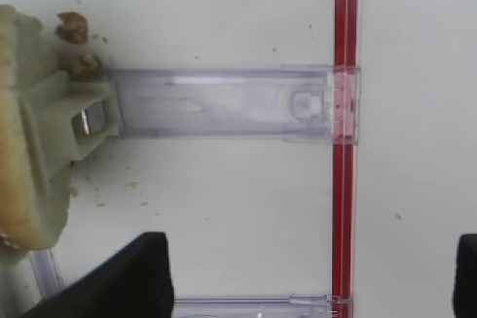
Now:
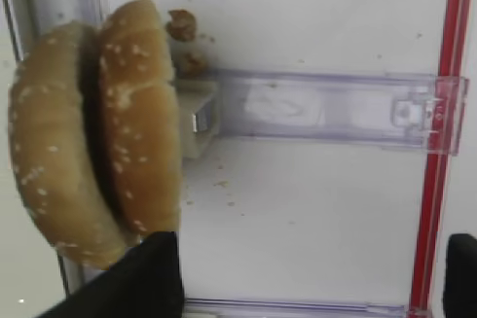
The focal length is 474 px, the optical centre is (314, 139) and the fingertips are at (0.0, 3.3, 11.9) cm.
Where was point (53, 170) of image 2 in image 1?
out of view
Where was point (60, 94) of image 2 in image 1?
out of view
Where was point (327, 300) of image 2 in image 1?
[249, 294]
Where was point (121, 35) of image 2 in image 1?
out of view
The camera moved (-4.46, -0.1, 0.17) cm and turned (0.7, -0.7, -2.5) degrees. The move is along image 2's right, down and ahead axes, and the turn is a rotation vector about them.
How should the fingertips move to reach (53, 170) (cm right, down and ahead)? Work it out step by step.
In image 1: out of view, so can't triangulate
Estimated depth: about 13.8 cm
Right of the camera = (x - centre x) * depth / focal length = (53 - 314) * 13.8 / 474 = -7.6 cm
Down from the camera = (y - centre y) * depth / focal length = (170 - 139) * 13.8 / 474 = 0.9 cm
Offset = (right, down, depth) - fingertips = (-7.6, 0.9, 13.8) - (0.0, 3.3, 11.9) = (-7.6, -2.4, 1.9) cm
Would the fingertips close on that exact spot? no
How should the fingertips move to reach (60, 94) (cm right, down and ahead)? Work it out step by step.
In image 1: out of view, so can't triangulate
Estimated depth: about 14.1 cm
Right of the camera = (x - centre x) * depth / focal length = (60 - 314) * 14.1 / 474 = -7.6 cm
Down from the camera = (y - centre y) * depth / focal length = (94 - 139) * 14.1 / 474 = -1.3 cm
Offset = (right, down, depth) - fingertips = (-7.6, -1.3, 14.1) - (0.0, 3.3, 11.9) = (-7.6, -4.6, 2.2) cm
Would the fingertips close on that exact spot? no
